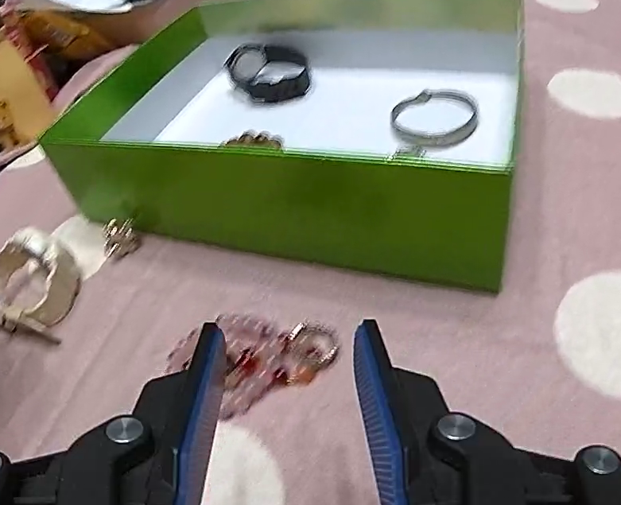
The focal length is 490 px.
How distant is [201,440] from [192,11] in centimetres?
39.0

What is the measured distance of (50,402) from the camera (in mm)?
226

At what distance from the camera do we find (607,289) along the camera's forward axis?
0.668 ft

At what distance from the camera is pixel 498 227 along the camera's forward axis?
0.185 m

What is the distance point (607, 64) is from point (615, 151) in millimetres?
122

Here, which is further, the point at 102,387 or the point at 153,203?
the point at 153,203

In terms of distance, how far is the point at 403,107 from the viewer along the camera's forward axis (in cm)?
32.8

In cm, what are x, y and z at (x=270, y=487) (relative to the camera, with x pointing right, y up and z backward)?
(-1.5, -9.4, -18.0)

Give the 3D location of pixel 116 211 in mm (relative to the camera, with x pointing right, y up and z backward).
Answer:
(-123, 24, -293)

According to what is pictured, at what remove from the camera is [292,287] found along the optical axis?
0.813ft

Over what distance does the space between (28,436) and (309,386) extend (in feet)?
0.493

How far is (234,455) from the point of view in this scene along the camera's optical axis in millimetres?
193

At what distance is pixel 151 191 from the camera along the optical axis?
0.849ft

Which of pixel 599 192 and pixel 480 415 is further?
pixel 599 192

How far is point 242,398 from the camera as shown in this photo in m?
0.207

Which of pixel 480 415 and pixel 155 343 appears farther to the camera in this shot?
pixel 155 343

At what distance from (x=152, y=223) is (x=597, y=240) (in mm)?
253
